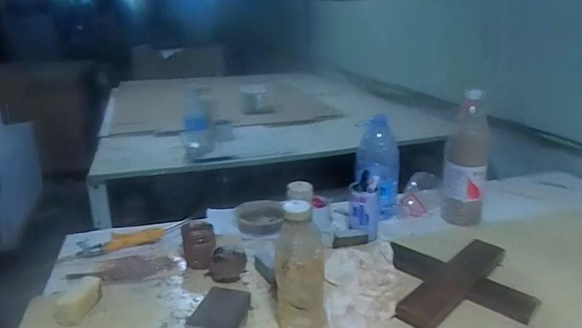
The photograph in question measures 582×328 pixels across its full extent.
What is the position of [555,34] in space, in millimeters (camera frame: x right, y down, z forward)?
(857, -419, 1451)

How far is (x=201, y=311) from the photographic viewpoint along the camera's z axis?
702 millimetres

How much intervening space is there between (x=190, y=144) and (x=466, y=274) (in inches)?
42.68

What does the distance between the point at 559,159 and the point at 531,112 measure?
251 mm

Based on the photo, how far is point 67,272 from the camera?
0.89 metres

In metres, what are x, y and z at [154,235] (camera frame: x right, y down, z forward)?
(-0.304, 0.158, 0.995)

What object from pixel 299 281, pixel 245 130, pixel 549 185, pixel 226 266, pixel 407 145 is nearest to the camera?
pixel 299 281

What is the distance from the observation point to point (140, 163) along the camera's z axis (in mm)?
1444

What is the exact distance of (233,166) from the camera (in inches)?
59.56

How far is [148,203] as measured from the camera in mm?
1540

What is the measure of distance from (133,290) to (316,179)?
980 millimetres

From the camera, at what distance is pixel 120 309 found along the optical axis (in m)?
0.74

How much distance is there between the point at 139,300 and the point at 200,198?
0.78 meters

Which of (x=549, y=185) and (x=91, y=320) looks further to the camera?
(x=549, y=185)

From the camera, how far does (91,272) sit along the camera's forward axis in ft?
2.83

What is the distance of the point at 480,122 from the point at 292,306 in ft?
1.94

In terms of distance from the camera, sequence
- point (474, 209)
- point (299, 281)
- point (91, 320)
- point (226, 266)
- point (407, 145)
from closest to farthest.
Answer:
point (299, 281) → point (91, 320) → point (226, 266) → point (474, 209) → point (407, 145)

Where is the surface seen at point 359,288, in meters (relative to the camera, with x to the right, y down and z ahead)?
(0.111, 0.201, 0.723)

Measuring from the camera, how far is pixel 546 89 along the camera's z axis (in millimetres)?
1500

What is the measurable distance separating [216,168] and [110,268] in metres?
0.65

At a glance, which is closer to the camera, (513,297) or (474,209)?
(513,297)

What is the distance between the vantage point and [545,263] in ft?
2.88

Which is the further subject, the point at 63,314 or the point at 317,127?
the point at 317,127
